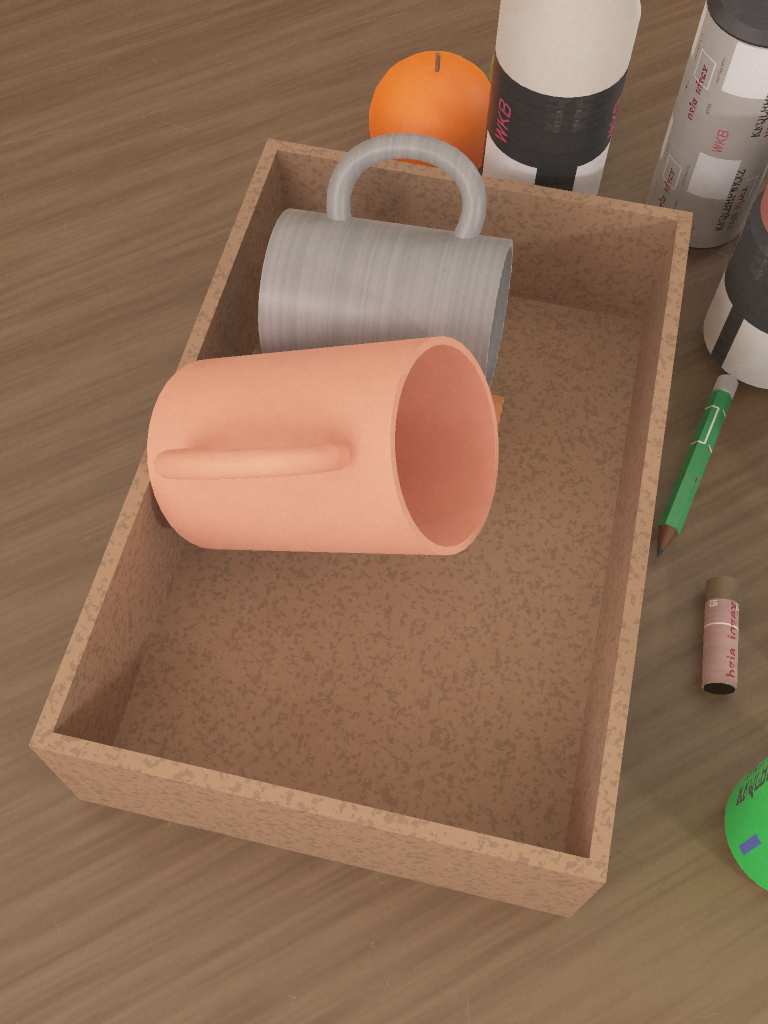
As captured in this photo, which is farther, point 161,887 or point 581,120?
point 581,120

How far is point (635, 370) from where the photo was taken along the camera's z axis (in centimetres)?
54.6

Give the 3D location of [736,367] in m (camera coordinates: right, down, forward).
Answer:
(0.171, -0.070, 0.535)

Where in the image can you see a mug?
(386, 266)

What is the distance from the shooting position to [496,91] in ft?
1.638

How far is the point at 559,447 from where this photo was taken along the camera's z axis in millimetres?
524

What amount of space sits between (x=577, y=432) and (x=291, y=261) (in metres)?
0.168

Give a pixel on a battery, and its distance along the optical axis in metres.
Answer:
(721,635), 0.467 metres

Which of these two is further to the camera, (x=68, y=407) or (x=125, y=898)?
(x=68, y=407)

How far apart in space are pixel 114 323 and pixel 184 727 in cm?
21.9

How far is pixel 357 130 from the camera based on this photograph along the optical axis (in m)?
0.627

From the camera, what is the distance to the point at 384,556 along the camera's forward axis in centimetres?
49.6

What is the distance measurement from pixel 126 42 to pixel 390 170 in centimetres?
25.0

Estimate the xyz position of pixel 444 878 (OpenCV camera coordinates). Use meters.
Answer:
(0.023, 0.138, 0.415)

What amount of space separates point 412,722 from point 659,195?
12.03 inches

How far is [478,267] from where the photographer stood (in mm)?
433

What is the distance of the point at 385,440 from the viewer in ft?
1.211

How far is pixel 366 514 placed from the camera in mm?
384

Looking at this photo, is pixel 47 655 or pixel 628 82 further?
pixel 628 82
